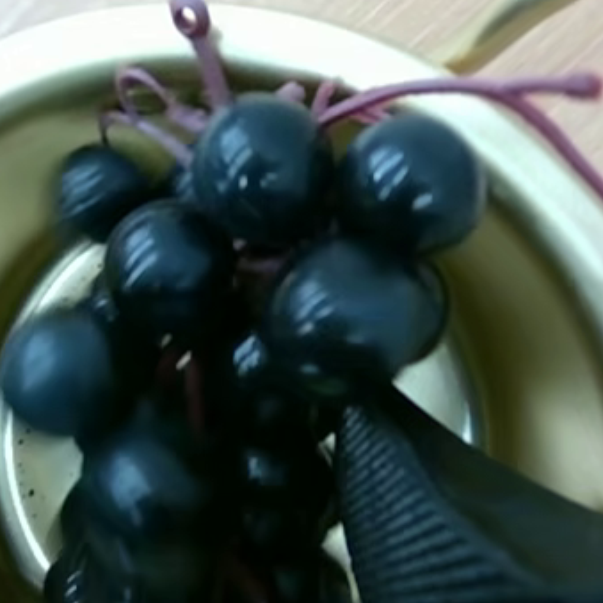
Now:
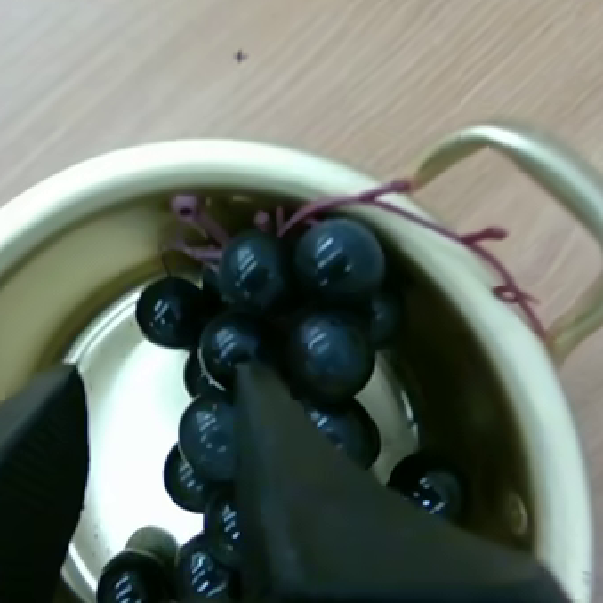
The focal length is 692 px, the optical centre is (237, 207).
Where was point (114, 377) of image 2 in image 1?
hidden
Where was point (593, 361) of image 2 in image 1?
out of view
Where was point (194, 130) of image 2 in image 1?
hidden
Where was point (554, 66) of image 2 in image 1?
out of view
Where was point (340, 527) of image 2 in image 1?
on the gripper
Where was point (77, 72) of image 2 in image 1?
out of view
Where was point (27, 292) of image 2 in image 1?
out of view
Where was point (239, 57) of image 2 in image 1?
out of view
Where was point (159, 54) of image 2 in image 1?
out of view
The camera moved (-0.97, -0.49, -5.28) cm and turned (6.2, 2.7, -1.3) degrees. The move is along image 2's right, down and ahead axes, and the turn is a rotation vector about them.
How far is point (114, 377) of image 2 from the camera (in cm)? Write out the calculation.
Match in image 1: hidden, so can't triangulate
Estimated depth ≈ 22.5 cm
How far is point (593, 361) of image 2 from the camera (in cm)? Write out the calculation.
Match in image 1: out of view, so can't triangulate
Estimated depth ≈ 21.8 cm
